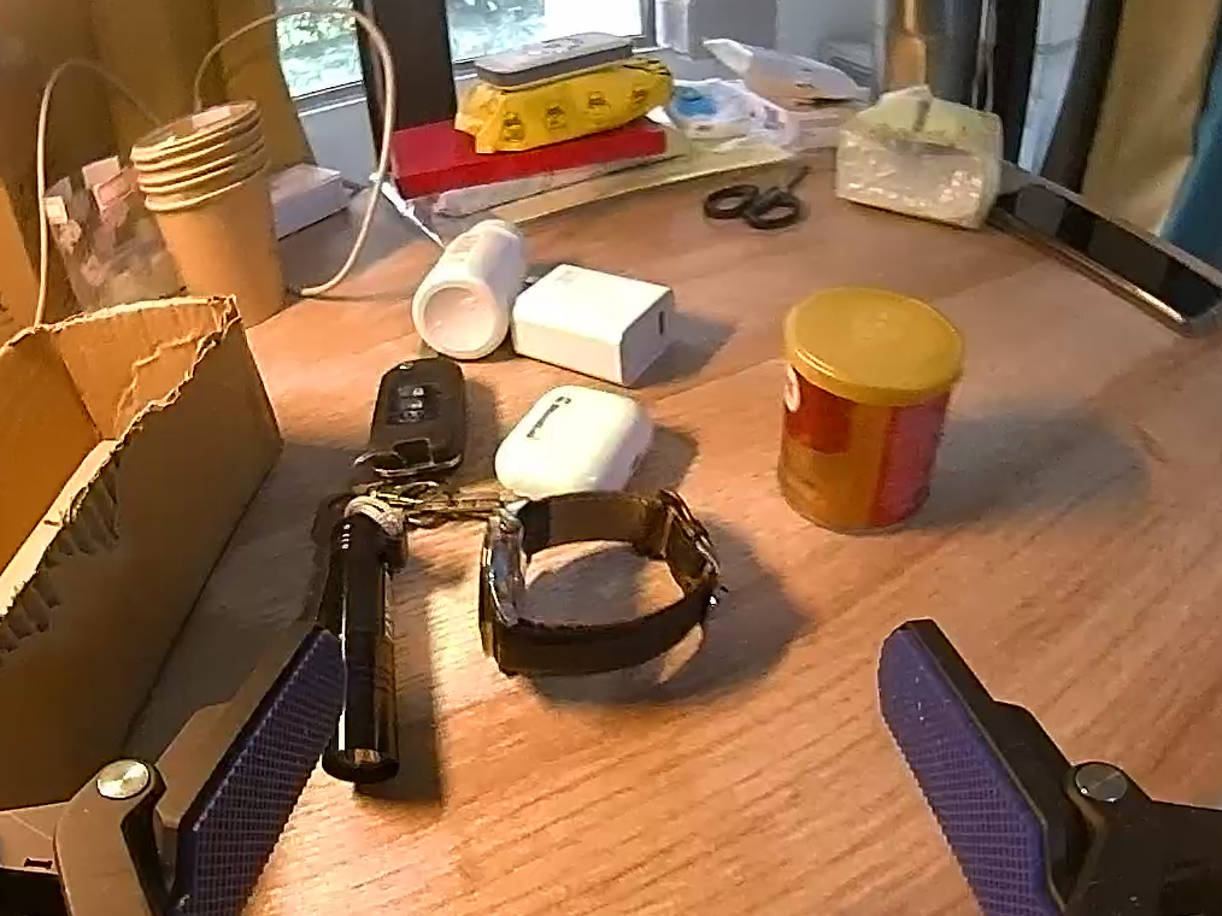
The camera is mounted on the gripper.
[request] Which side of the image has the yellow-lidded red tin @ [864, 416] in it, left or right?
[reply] right
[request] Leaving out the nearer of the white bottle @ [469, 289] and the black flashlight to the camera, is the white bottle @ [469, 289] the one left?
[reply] yes
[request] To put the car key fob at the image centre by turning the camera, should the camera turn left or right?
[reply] left
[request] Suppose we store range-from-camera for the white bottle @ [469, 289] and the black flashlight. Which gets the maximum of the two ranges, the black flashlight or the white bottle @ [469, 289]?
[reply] the white bottle
